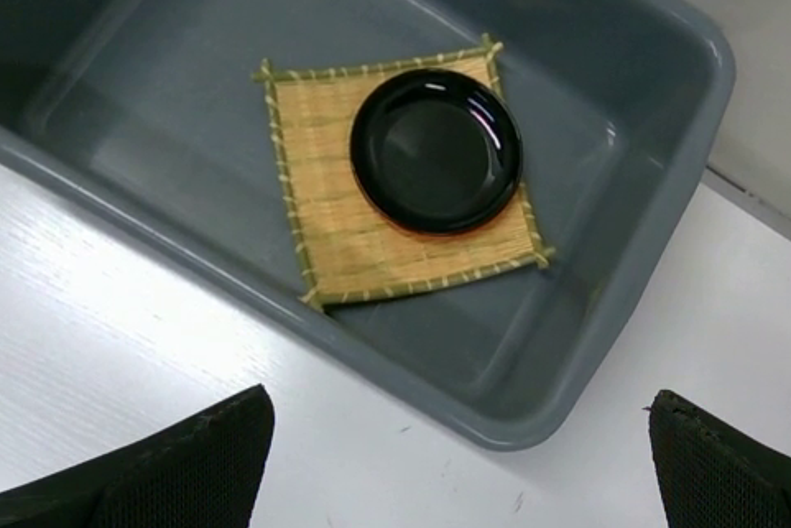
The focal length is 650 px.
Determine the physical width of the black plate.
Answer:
Roughly 0.149m
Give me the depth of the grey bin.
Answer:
Roughly 0.545m
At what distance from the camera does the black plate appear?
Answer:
Roughly 0.579m
